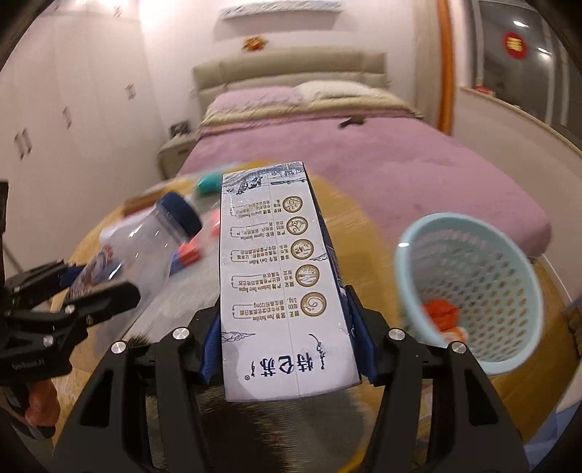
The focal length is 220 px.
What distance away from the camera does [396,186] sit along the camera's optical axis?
690 mm

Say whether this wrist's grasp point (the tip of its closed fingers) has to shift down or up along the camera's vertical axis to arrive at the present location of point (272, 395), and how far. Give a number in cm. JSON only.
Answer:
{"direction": "down", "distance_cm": 2.7}

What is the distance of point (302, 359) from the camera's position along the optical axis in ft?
0.265

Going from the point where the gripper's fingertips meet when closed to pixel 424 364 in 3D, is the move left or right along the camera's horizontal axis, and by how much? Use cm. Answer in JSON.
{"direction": "right", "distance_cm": 4.7}

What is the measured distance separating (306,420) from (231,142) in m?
1.336

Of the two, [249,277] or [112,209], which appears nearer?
[249,277]

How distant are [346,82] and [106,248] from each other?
2.055 meters

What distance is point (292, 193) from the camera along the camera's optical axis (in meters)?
0.127

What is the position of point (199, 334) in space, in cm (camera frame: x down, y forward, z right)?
(3.8, 7.6, -3.5)

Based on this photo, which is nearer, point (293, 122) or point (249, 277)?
point (249, 277)

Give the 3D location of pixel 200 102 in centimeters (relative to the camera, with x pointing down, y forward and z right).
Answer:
(-126.0, 170.7, -83.9)

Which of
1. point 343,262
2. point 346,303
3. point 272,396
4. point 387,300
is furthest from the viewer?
point 343,262

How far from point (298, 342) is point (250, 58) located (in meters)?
2.220

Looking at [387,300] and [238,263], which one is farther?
[387,300]

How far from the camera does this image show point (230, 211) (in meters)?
0.124

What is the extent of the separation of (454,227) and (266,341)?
0.370 m

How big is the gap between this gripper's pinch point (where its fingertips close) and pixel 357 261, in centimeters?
13.2

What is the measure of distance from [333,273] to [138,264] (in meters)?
0.116

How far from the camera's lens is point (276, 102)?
140.3 cm

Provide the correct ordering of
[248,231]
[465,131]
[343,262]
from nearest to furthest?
[248,231], [343,262], [465,131]

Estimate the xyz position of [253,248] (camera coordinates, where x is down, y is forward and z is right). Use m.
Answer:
(0.006, 0.111, -0.019)

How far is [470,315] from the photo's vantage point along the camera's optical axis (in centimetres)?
32.2

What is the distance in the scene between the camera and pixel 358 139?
1057 millimetres

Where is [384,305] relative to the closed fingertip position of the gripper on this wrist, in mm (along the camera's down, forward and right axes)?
(31, 70, 91)

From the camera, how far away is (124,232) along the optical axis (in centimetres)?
12.2

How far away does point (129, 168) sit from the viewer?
4.556 ft

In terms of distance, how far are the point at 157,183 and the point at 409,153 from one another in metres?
2.070
